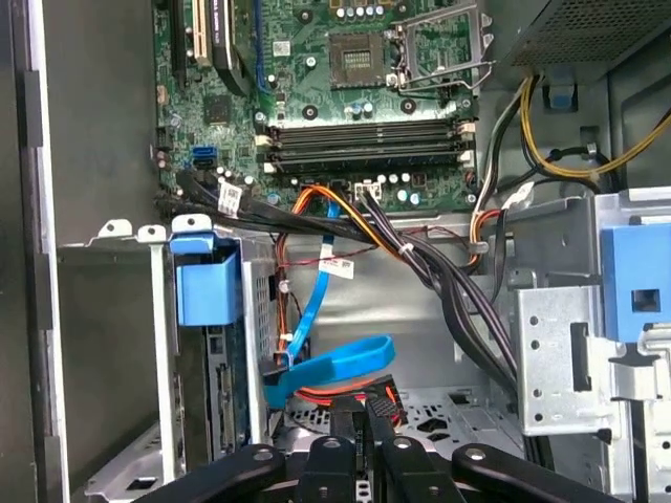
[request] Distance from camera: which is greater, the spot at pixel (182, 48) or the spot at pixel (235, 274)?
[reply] the spot at pixel (182, 48)
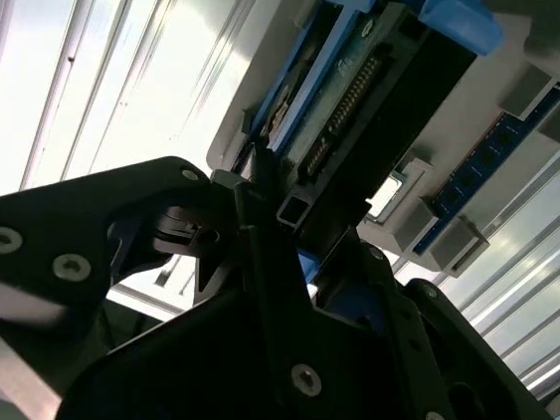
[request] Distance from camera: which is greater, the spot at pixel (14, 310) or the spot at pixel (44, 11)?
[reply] the spot at pixel (44, 11)
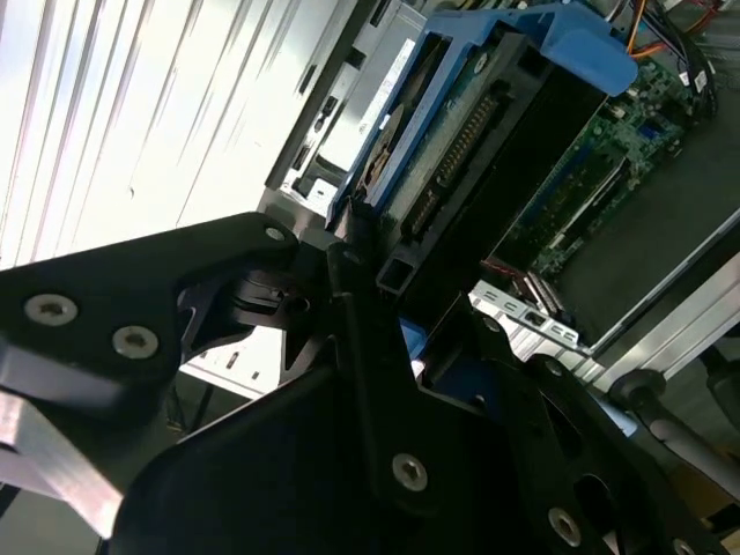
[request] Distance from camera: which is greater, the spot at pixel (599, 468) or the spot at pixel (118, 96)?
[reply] the spot at pixel (118, 96)
